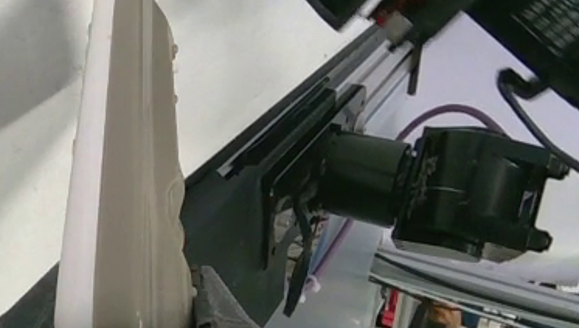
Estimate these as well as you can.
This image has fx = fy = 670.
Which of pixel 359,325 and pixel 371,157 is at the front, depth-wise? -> pixel 371,157
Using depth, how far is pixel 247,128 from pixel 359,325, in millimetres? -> 540 millimeters
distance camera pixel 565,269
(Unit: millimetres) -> 445 millimeters
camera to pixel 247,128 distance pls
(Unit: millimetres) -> 385 millimeters
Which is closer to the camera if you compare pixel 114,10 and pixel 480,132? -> pixel 114,10
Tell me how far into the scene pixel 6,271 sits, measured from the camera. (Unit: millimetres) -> 212 millimeters
